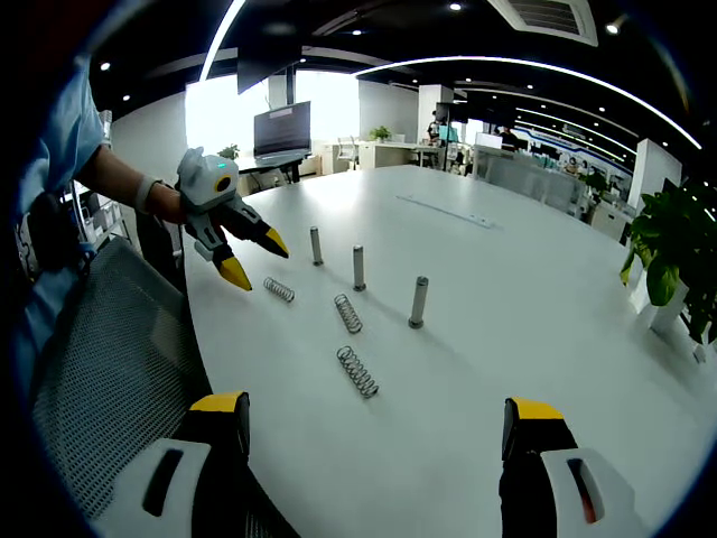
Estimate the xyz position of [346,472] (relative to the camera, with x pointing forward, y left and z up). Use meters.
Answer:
(0.131, 0.016, -0.135)

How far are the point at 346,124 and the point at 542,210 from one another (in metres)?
4.072

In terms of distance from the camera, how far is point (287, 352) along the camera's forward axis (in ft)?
0.724

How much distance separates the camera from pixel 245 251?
0.392 metres

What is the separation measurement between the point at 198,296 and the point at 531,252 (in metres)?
0.598

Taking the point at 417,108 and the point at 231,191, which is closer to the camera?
the point at 231,191

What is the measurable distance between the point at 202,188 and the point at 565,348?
47.7 centimetres

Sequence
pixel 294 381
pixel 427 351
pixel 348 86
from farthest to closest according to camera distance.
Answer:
1. pixel 348 86
2. pixel 427 351
3. pixel 294 381

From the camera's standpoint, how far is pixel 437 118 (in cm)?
297.8

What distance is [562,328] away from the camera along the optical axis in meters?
0.233

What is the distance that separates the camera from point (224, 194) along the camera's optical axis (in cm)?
25.6

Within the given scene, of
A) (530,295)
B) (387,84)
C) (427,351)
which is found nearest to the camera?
(427,351)

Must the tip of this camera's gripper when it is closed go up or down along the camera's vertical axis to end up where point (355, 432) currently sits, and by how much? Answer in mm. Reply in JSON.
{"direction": "down", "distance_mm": 53}

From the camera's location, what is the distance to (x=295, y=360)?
21.4cm

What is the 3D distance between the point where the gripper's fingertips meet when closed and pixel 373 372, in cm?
8.2

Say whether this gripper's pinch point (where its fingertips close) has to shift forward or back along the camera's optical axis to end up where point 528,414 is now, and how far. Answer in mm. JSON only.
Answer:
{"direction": "back", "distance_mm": 53}

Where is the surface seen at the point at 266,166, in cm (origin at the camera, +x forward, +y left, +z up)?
(72.5, 37.3, 42.5)

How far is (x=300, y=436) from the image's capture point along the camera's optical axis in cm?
15.2

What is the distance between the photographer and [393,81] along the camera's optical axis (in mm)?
3502

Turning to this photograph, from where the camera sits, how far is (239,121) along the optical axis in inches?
102.09

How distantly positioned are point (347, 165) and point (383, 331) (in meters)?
4.185

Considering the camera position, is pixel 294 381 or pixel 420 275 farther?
pixel 420 275

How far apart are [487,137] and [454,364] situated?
3001mm

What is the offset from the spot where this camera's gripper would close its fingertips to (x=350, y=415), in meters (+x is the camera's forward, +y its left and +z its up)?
(0.045, 0.019, -0.044)

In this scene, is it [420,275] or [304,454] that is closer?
[304,454]

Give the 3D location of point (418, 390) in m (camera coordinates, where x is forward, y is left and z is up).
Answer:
(0.189, -0.043, -0.092)

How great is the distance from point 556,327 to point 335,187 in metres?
0.727
